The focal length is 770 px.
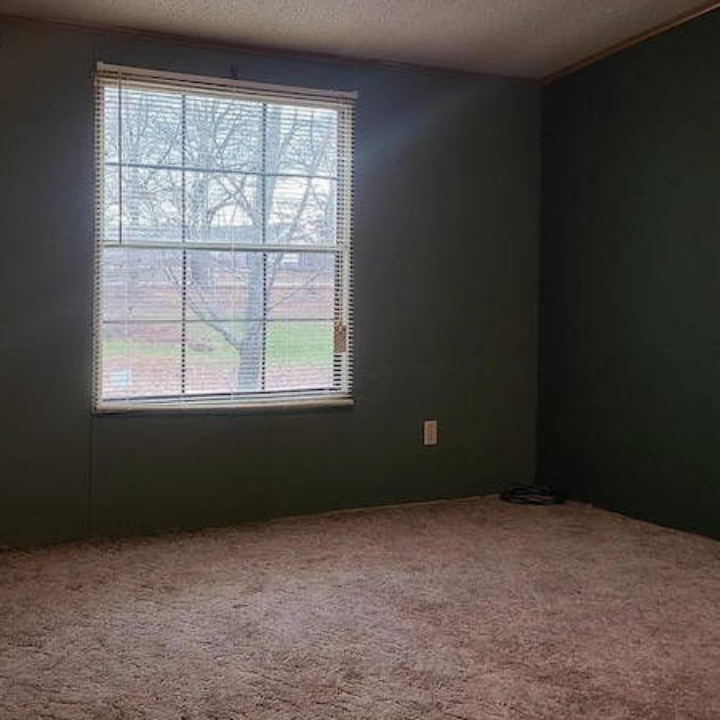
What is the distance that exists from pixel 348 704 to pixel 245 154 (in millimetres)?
2445

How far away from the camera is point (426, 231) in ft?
12.9

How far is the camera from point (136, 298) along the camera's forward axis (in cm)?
337

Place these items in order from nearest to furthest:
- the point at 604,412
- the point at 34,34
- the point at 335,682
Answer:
the point at 335,682, the point at 34,34, the point at 604,412

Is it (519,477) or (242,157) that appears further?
(519,477)

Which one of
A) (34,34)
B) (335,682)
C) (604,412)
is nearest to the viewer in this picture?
(335,682)

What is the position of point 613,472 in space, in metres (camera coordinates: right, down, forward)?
(1.21, 0.54, 3.75)

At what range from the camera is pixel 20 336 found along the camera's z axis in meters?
3.19

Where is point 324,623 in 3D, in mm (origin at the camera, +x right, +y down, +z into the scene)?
(-114, 820, 2439)

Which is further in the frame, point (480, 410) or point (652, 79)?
point (480, 410)

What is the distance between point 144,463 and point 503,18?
2.47 m

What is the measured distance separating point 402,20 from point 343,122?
2.08 feet

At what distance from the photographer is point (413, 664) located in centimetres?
215

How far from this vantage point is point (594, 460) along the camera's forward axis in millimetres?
3860

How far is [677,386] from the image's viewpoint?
3.40 m

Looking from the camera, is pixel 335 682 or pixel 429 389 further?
pixel 429 389

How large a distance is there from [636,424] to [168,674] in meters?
2.42

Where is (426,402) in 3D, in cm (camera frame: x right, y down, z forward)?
(34, 21, 396)

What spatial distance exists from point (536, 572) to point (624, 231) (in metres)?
1.69

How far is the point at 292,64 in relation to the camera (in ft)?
11.8

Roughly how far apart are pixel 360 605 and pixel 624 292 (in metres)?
2.00

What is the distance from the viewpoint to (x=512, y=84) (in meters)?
4.08

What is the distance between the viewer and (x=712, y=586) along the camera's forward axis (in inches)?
108
